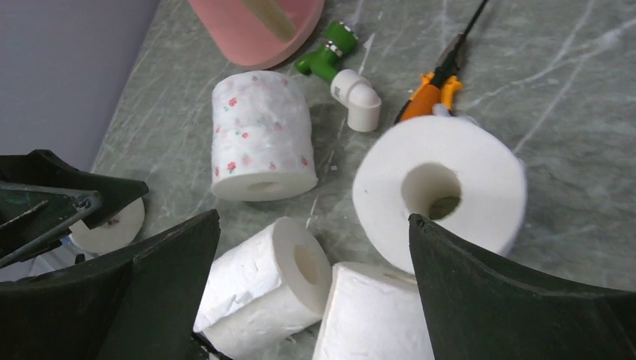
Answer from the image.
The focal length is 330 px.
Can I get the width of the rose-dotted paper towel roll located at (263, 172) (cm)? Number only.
10.1
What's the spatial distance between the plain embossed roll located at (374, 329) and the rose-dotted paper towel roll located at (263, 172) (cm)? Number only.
16.8
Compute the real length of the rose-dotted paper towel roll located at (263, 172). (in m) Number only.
0.147
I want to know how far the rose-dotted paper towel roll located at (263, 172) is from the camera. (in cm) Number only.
30.9
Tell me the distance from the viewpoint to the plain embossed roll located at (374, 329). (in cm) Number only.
21.5
